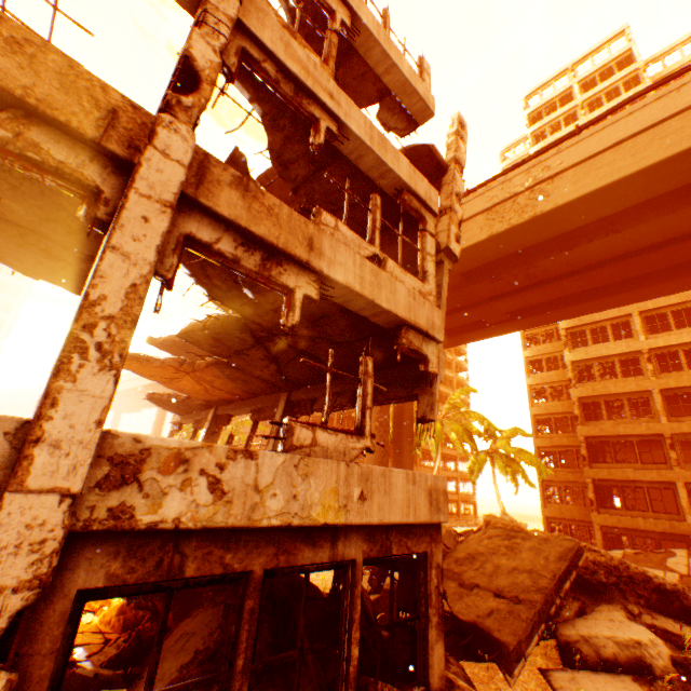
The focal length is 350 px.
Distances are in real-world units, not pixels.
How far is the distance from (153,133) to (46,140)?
87 centimetres

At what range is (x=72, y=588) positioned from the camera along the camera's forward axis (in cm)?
237

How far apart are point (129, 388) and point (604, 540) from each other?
2510 inches

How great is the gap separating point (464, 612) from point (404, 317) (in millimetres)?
5534

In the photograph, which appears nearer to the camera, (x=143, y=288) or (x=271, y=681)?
(x=143, y=288)

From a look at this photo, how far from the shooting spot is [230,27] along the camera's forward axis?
171 inches

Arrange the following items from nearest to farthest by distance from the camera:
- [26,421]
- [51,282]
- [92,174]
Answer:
[26,421], [92,174], [51,282]

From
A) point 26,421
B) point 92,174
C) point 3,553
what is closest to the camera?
point 3,553

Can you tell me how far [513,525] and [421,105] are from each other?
12056 millimetres

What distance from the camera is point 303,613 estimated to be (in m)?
3.58

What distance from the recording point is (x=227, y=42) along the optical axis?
422cm

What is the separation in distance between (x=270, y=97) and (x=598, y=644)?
36.7 ft

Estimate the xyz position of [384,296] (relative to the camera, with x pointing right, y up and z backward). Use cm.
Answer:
(62, 78, -547)

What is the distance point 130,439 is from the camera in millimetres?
2686

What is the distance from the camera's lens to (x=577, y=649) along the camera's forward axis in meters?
6.46

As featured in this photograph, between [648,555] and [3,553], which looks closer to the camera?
[3,553]

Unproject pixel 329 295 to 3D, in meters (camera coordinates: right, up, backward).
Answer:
(-0.23, 0.74, -5.11)

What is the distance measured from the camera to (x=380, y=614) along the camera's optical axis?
740 cm

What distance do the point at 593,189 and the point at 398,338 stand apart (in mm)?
14089

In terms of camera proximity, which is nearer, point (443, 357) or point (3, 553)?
point (3, 553)

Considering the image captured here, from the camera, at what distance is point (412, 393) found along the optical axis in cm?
708

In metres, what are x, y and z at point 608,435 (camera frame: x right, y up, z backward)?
(19.24, -6.60, -25.28)

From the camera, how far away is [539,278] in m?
20.1
